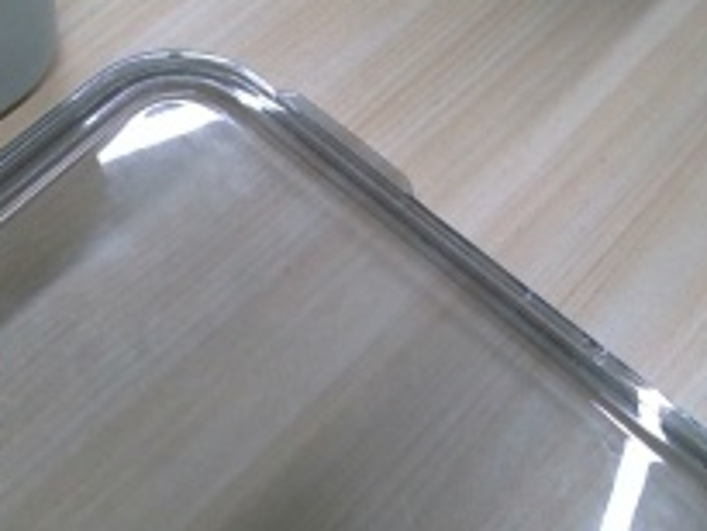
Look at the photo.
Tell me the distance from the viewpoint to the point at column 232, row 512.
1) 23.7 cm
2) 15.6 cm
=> 2) 15.6 cm
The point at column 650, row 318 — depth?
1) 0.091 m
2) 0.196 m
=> 2) 0.196 m
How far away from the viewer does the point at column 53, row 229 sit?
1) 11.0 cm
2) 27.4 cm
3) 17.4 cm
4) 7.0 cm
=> 3) 17.4 cm
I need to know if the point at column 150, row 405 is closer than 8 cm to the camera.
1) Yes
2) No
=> 2) No
